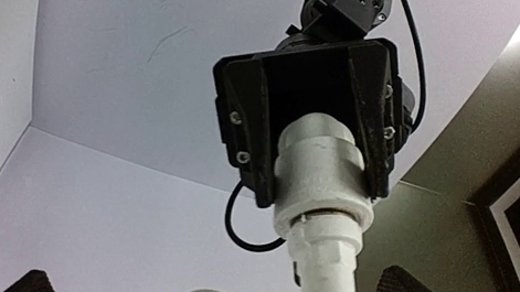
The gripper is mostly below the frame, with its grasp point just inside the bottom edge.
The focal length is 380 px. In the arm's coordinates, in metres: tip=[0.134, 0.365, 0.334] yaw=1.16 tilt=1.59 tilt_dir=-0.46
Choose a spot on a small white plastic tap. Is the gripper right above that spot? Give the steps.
Small white plastic tap: at (329, 278)
Spot straight below the gripper: (224, 291)
Error right in the image ≈ 0.003 m
Error up in the image ≈ -0.009 m (measured parallel to the ground, though from here the point appears above the landing spot)
Image right, in the arm's axes = (cos(yaw), sin(yaw)) = (cos(1.16), sin(1.16)) = (0.399, 0.917)
Image up, in the arm's axes = (-sin(yaw), cos(yaw)) = (-0.917, 0.399)
Move = error right × image right + error up × image up = 0.003 × (0.399, 0.917) + (-0.009) × (-0.917, 0.399) = (0.009, -0.001) m
New position = tip + move = (0.134, 0.365) + (0.009, -0.001) = (0.143, 0.364) m
Length of the move = √(0.009² + (-0.001)²) = 0.009 m
Lined up (within 0.02 m)? 0.009 < 0.02, so yes
